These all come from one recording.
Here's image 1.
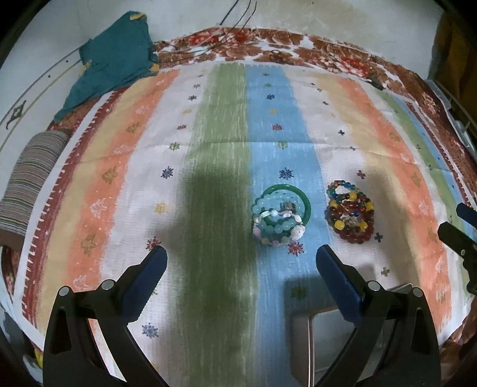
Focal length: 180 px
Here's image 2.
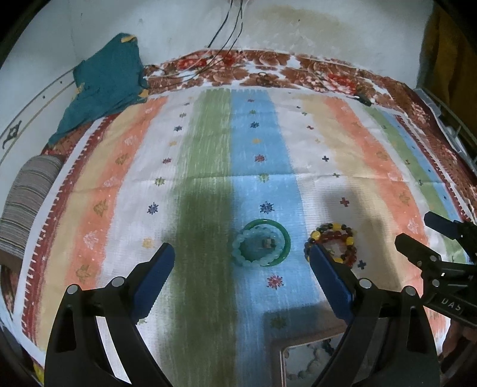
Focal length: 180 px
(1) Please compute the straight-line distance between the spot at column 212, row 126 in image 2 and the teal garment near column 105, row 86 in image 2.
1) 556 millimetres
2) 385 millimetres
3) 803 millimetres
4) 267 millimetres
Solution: 1) 556 millimetres
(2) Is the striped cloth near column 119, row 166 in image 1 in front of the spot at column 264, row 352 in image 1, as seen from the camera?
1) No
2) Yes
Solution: 1) No
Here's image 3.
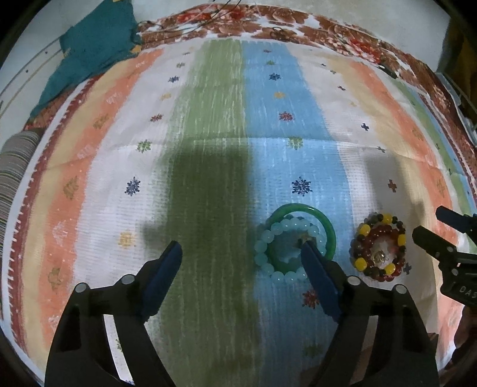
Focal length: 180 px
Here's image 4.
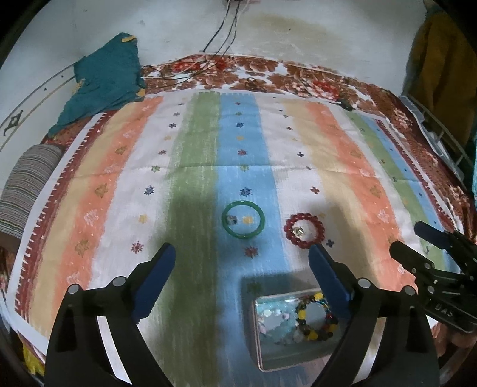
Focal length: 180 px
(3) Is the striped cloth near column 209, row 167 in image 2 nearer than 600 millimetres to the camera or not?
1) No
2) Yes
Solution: 2) Yes
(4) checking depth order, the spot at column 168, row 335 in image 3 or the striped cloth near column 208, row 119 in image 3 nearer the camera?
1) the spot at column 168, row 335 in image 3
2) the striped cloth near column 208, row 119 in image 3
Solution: 1) the spot at column 168, row 335 in image 3
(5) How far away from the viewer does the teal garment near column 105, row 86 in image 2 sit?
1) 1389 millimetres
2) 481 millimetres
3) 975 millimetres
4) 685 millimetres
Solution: 2) 481 millimetres
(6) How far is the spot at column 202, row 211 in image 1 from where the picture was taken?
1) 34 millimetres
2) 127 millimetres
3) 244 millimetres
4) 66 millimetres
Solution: 3) 244 millimetres
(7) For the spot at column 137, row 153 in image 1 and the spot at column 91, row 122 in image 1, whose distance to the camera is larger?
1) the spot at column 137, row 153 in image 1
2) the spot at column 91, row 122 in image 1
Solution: 2) the spot at column 91, row 122 in image 1
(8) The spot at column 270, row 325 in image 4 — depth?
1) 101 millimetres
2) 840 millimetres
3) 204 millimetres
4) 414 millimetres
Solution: 3) 204 millimetres
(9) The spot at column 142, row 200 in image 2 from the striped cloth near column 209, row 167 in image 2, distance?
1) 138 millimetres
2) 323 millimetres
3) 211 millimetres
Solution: 1) 138 millimetres
